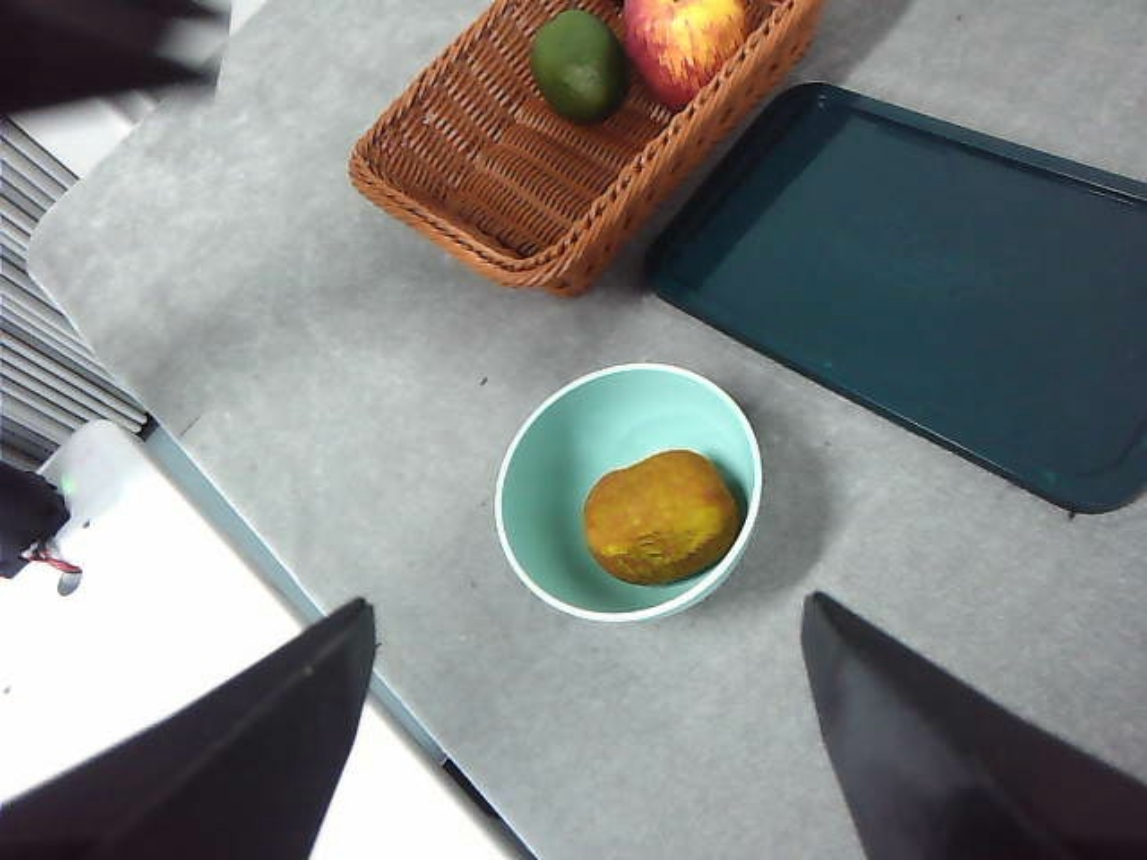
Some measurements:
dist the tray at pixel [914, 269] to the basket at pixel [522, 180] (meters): 0.247
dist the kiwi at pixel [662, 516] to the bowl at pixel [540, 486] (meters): 0.069
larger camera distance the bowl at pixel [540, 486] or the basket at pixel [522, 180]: basket
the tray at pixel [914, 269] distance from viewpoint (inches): 16.0
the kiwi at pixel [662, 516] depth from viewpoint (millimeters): 349
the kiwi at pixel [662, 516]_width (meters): 0.068
